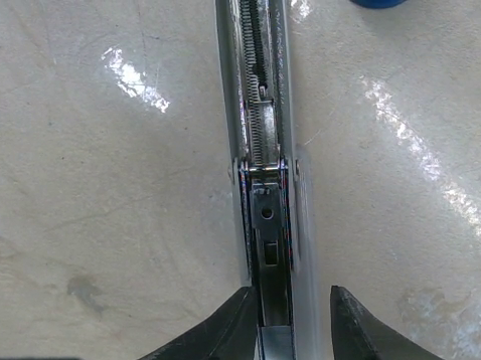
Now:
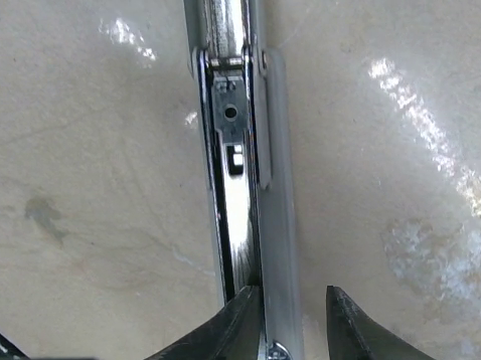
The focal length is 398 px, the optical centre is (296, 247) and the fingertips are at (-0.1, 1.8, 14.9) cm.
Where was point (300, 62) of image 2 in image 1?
[323, 157]
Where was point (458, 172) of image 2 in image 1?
[466, 248]
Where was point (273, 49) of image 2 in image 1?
[300, 149]
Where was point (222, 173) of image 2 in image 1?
[258, 261]
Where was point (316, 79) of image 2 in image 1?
[338, 172]
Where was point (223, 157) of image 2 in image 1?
[259, 249]
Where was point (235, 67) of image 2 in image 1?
[271, 174]
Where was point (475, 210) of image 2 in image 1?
out of view
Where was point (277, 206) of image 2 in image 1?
[305, 284]
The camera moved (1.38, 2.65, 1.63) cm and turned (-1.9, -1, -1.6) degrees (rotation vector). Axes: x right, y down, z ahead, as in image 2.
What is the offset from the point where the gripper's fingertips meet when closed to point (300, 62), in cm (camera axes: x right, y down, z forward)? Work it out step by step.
In image 1: (323, 157)
Lens distortion: small
Without the rotation = (323, 157) rotated by (1.9, 1, 1.6) degrees = (333, 144)
Disparity in y = 144 - 62 = 82 px
Pixels from centre = 144 - 247 = -103 px
Depth = (focal length * move down - pixels from centre * move ahead) / disparity = (398 * 2.65 - (-103) * 1.63) / 82 = (1054.7 - (-167.89)) / 82 = 1222.59 / 82 = 14.9 cm
Right of the camera = (x - centre x) * depth / focal length = (300 - 296) * 14.9 / 398 = 0.1 cm
Down from the camera = (y - centre y) * depth / focal length = (62 - 247) * 14.9 / 398 = -6.9 cm
Offset = (right, down, depth) - fingertips = (0.1, -6.9, 14.9) - (-0.1, 1.8, 14.9) = (0.2, -8.7, 0.0) cm
Between the fingers? no
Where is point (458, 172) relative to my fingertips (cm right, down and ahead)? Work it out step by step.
In image 1: (466, 248)
Lens distortion: small
Without the rotation = (466, 248) rotated by (1.9, 1, 1.6) degrees = (474, 240)
Disparity in y = 240 - 172 = 68 px
Pixels from centre = 240 - 247 = -7 px
Depth = (focal length * move down - pixels from centre * move ahead) / disparity = (398 * 2.65 - (-7) * 1.63) / 68 = (1054.7 - (-11.41)) / 68 = 1066.11 / 68 = 15.7 cm
Right of the camera = (x - centre x) * depth / focal length = (458 - 296) * 15.7 / 398 = 6.4 cm
Down from the camera = (y - centre y) * depth / focal length = (172 - 247) * 15.7 / 398 = -3.0 cm
Offset = (right, down, depth) - fingertips = (6.4, -3.0, 15.7) - (-0.1, 1.8, 14.9) = (6.5, -4.8, 0.8) cm
Between the fingers? no
